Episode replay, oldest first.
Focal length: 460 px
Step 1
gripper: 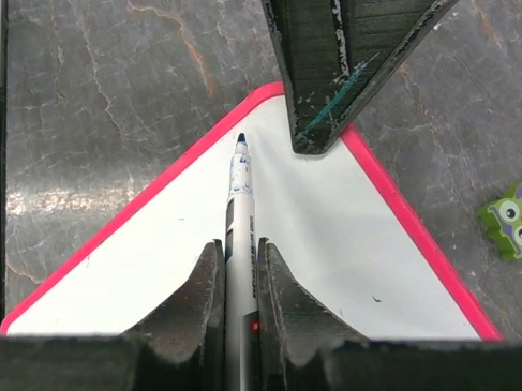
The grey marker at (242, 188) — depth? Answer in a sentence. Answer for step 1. The estimated depth of the grey marker at (242, 188) from the camera is 16cm.
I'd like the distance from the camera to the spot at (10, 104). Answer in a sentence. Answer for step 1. In camera coordinates, the spot at (10, 104) has a depth of 37cm.
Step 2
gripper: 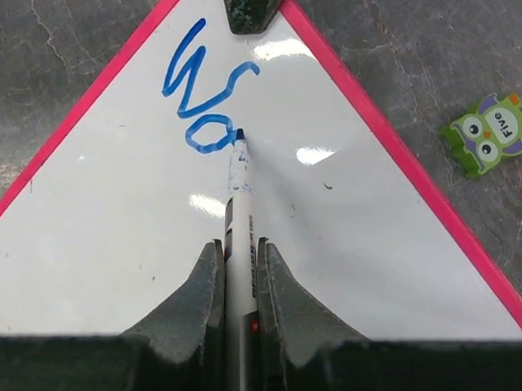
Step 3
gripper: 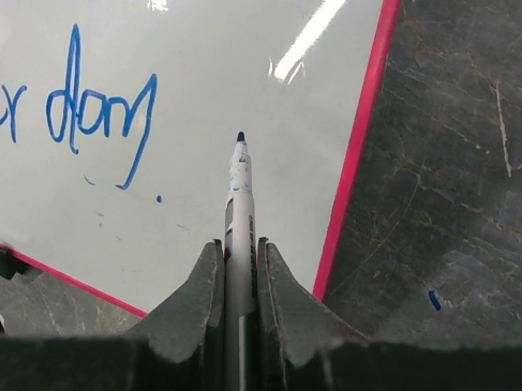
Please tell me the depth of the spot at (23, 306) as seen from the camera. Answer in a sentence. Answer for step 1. The image puts the spot at (23, 306) at a depth of 28cm.
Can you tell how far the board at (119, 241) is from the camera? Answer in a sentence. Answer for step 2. Seen from the camera, the board at (119, 241) lies at a depth of 22cm.
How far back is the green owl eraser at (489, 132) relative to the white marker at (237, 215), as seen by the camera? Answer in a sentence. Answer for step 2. The distance from the camera to the green owl eraser at (489, 132) minus the distance to the white marker at (237, 215) comes out to 24cm.
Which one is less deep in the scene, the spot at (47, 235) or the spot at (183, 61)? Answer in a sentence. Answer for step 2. Looking at the spot at (47, 235) and the spot at (183, 61), what sits nearer the lens is the spot at (183, 61).
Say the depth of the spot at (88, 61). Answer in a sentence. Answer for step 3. The scene depth at the spot at (88, 61) is 25cm.
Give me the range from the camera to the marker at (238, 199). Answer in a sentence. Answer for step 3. The camera is separated from the marker at (238, 199) by 15cm.
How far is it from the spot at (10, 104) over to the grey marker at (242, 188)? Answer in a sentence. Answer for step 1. The real-world distance between the spot at (10, 104) and the grey marker at (242, 188) is approximately 29cm.
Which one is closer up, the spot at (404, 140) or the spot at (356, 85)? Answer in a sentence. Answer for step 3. Of the spot at (356, 85) and the spot at (404, 140), the one nearer the lens is the spot at (356, 85).
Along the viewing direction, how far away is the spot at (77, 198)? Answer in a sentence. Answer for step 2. Relative to the camera, the spot at (77, 198) sits at a depth of 23cm.
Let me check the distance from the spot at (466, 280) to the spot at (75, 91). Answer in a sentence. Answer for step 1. The spot at (466, 280) and the spot at (75, 91) sit about 36cm from each other.
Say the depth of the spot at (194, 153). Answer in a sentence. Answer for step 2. Seen from the camera, the spot at (194, 153) lies at a depth of 19cm.
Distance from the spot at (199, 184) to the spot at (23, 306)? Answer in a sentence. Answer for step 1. distance from the spot at (23, 306) to the spot at (199, 184) is roughly 16cm
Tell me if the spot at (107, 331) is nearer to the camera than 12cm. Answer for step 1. No
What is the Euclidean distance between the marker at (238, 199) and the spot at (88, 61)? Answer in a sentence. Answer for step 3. Going straight from the marker at (238, 199) to the spot at (88, 61) covers 15cm.
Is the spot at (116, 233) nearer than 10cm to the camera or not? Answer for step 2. No
